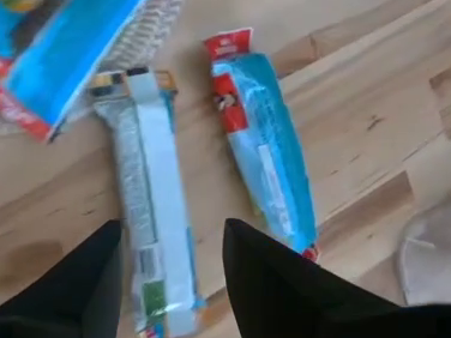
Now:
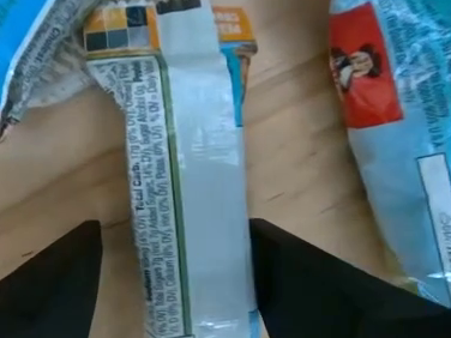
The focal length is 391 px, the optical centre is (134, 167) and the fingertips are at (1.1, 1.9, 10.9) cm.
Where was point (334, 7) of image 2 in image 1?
[213, 73]
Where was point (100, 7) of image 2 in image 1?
[98, 74]
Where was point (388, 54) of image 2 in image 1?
[239, 96]
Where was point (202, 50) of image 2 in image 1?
[151, 95]
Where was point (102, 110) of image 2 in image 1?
[97, 127]
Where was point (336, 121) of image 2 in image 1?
[220, 129]
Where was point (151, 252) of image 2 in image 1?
[134, 199]
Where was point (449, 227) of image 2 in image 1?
[273, 178]
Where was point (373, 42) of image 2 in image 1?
[232, 90]
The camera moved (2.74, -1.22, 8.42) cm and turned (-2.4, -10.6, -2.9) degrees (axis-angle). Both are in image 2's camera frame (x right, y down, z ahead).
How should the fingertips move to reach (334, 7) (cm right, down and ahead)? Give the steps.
In image 1: (213, 73)
Lens distortion: small
With the camera's turn undone = (213, 73) rotated by (2.4, 10.6, 2.9) degrees = (299, 56)
Shift in y = 56 − 7 = 49 px
Pixels from centre = 56 − 167 = -111 px
Depth = (focal length × move down − pixels from centre × move ahead) ÷ shift = (391 × (-1.22) − (-111) × 8.42) ÷ 49 = (-477.02 − (-934.62)) ÷ 49 = 457.6 ÷ 49 = 9.3 cm
Right of the camera = (x − centre x) × depth ÷ focal length = (334 − 134) × 9.3 ÷ 391 = 4.8 cm
Down from the camera = (y − centre y) × depth ÷ focal length = (7 − 167) × 9.3 ÷ 391 = -3.8 cm
From the fingertips = (right, down, depth) − fingertips = (4.8, -3.8, 9.3) − (1.1, 1.9, 10.9) = (3.7, -5.7, -1.6) cm
If I closed now, would that point be between the fingertips? no
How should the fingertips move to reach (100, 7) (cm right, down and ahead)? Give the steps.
In image 1: (98, 74)
Lens distortion: small
With the camera's turn undone = (98, 74) rotated by (2.4, 10.6, 2.9) degrees = (176, 56)
Shift in x = 176 − 100 = 76 px
Pixels from centre = 176 − 134 = 42 px
Depth = (focal length × move right − pixels from centre × move ahead) ÷ shift = (391 × 2.74 − 42 × 8.42) ÷ 76 = (1071.34 − 353.64) ÷ 76 = 717.7 ÷ 76 = 9.4 cm
Right of the camera = (x − centre x) × depth ÷ focal length = (100 − 134) × 9.4 ÷ 391 = -0.8 cm
Down from the camera = (y − centre y) × depth ÷ focal length = (7 − 167) × 9.4 ÷ 391 = -3.8 cm
From the fingertips = (right, down, depth) − fingertips = (-0.8, -3.8, 9.4) − (1.1, 1.9, 10.9) = (-1.9, -5.7, -1.5) cm
If I closed now, would that point be between the fingertips? no
